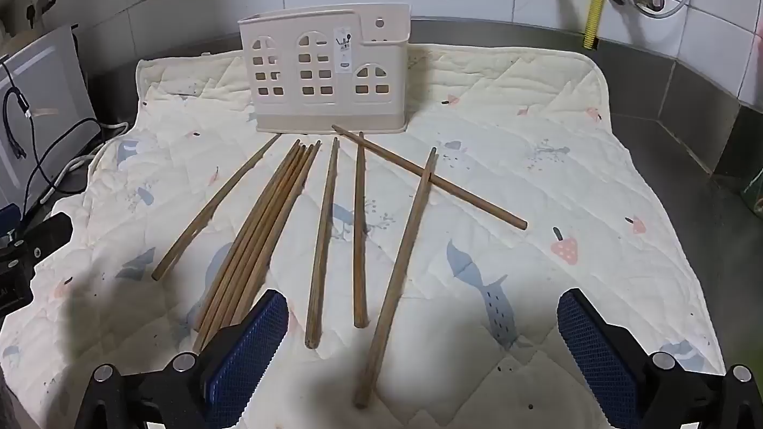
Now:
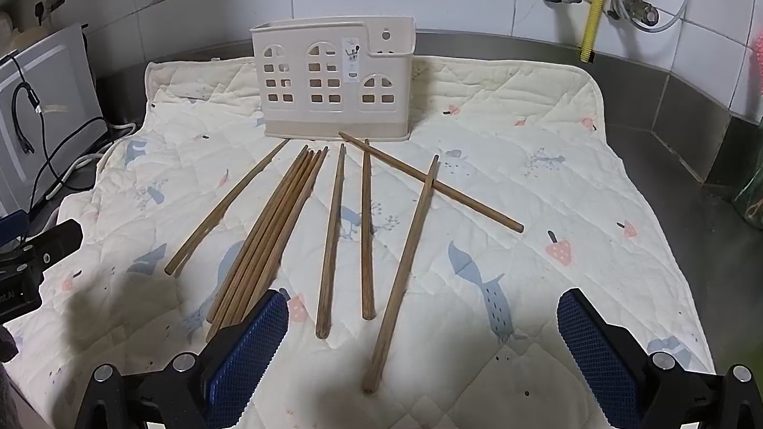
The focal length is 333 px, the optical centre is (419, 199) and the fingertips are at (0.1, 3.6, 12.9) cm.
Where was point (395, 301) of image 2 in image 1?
[389, 306]
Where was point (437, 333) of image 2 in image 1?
[435, 341]
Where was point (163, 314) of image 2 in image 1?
[152, 321]
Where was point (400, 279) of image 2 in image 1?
[395, 282]
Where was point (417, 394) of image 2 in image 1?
[414, 407]
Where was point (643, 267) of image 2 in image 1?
[652, 266]
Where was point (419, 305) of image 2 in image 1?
[415, 311]
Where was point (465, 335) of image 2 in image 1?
[465, 343]
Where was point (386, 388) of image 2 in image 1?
[380, 401]
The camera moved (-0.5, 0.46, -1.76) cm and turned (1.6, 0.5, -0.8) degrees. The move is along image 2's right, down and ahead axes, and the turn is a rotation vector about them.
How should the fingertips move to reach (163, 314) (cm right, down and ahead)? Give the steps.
Same point in image 1: (152, 321)
Lens distortion: too large to triangulate
Estimated depth ~ 18.9 cm
Right of the camera ~ -19.8 cm
Down from the camera ~ 8.9 cm
Offset = (right, down, depth) - fingertips = (-19.8, 8.9, 18.9) - (0.1, 3.6, 12.9) = (-19.9, 5.3, 6.0) cm
Between the fingers? no
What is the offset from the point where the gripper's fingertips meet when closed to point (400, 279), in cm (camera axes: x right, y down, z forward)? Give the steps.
Same point in image 1: (395, 282)
Lens distortion: small
Corrected for the turn = (395, 282) rotated by (-1.6, -0.5, 0.8) degrees = (391, 292)
Shift in y = 292 - 279 = 13 px
Pixels from centre = 292 - 199 = 93 px
Depth = (focal length * move down - pixels from centre * move ahead) / shift = (333 * 0.46 - 93 * (-1.76)) / 13 = (153.18 - (-163.68)) / 13 = 316.86 / 13 = 24.4 cm
Right of the camera ~ -1.5 cm
Down from the camera ~ 6.0 cm
Offset = (right, down, depth) - fingertips = (-1.5, 6.0, 24.4) - (0.1, 3.6, 12.9) = (-1.6, 2.4, 11.5) cm
Between the fingers? no
